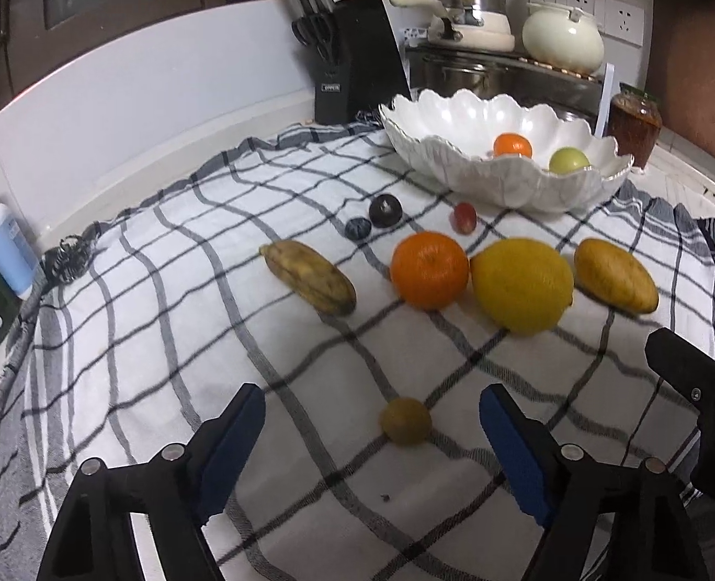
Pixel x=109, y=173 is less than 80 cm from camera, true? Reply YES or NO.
YES
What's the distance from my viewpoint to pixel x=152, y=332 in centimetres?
20.4 cm
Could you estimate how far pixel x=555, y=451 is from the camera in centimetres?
6.3 cm
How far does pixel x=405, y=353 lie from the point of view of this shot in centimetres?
17.8 cm
